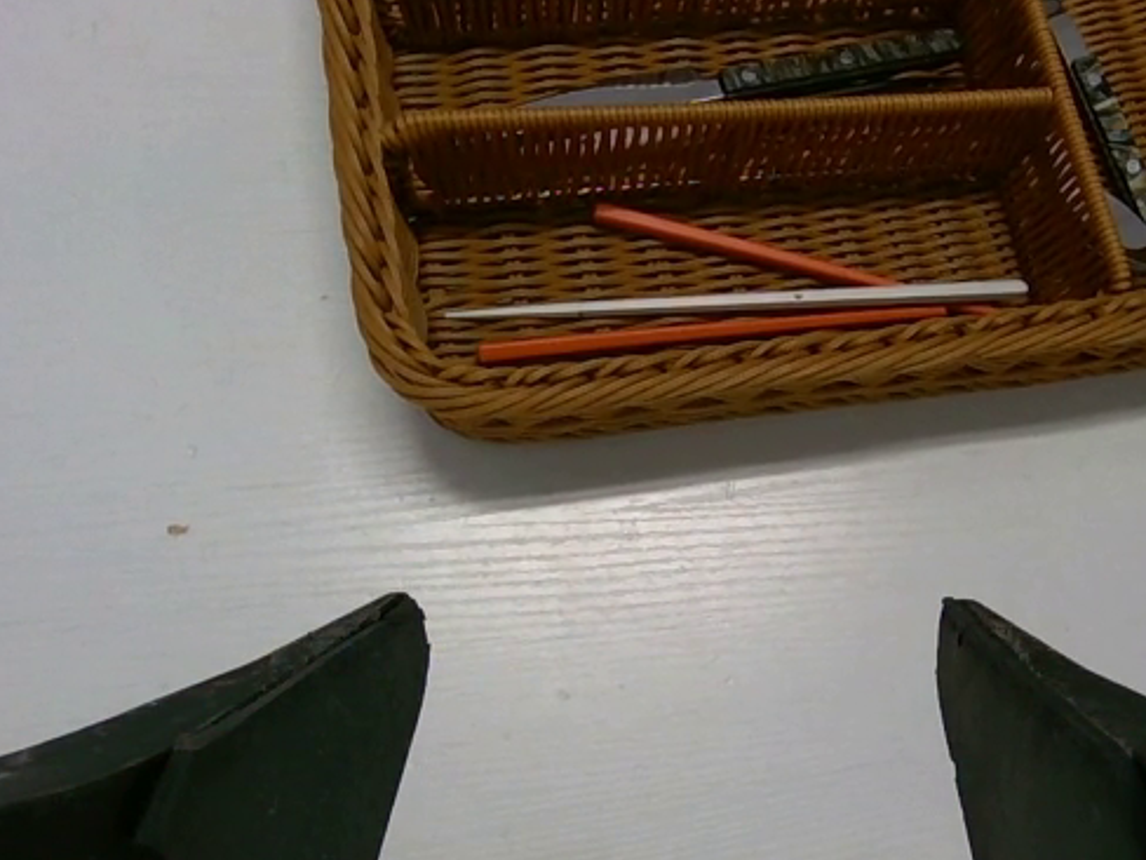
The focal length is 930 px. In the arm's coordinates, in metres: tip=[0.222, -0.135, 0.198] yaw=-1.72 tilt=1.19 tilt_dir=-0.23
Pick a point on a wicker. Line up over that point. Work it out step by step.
Wicker: at (971, 177)
Where the gripper would land: (600, 713)
Offset right in the picture ≈ 0.152 m
Offset up in the picture ≈ 0.230 m
Picture right, in the arm's axes = (cos(yaw), sin(yaw)) = (cos(-1.72), sin(-1.72)) = (-0.149, -0.989)
Picture up, in the arm's axes = (-sin(yaw), cos(yaw)) = (0.989, -0.149)
Move = offset right × picture right + offset up × picture up = 0.152 × (-0.149, -0.989) + 0.230 × (0.989, -0.149) = (0.205, -0.185) m
New position = tip + move = (0.222, -0.135) + (0.205, -0.185) = (0.427, -0.320) m
Distance to move = √(0.205² + (-0.185)²) = 0.276 m
Already lined up (within 0.02 m)? 0.276 ≥ 0.02, so no
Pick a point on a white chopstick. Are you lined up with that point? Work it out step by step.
White chopstick: at (1006, 287)
Where the gripper would land: (600, 713)
Offset right in the picture ≈ 0.162 m
Offset up in the picture ≈ 0.175 m
Picture right, in the arm's axes = (cos(yaw), sin(yaw)) = (cos(-1.72), sin(-1.72)) = (-0.149, -0.989)
Picture up, in the arm's axes = (-sin(yaw), cos(yaw)) = (0.989, -0.149)
Move = offset right × picture right + offset up × picture up = 0.162 × (-0.149, -0.989) + 0.175 × (0.989, -0.149) = (0.149, -0.186) m
New position = tip + move = (0.222, -0.135) + (0.149, -0.186) = (0.371, -0.321) m
Distance to move = √(0.149² + (-0.186)²) = 0.238 m
Lined up (within 0.02 m)? 0.238 ≥ 0.02, so no
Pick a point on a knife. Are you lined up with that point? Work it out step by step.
Knife: at (846, 69)
Where the gripper would land: (600, 713)
Offset right in the picture ≈ 0.095 m
Offset up in the picture ≈ 0.272 m
Picture right, in the arm's axes = (cos(yaw), sin(yaw)) = (cos(-1.72), sin(-1.72)) = (-0.149, -0.989)
Picture up, in the arm's axes = (-sin(yaw), cos(yaw)) = (0.989, -0.149)
Move = offset right × picture right + offset up × picture up = 0.095 × (-0.149, -0.989) + 0.272 × (0.989, -0.149) = (0.255, -0.134) m
New position = tip + move = (0.222, -0.135) + (0.255, -0.134) = (0.477, -0.269) m
Distance to move = √(0.255² + (-0.134)²) = 0.288 m
Lined up (within 0.02 m)? 0.288 ≥ 0.02, so no
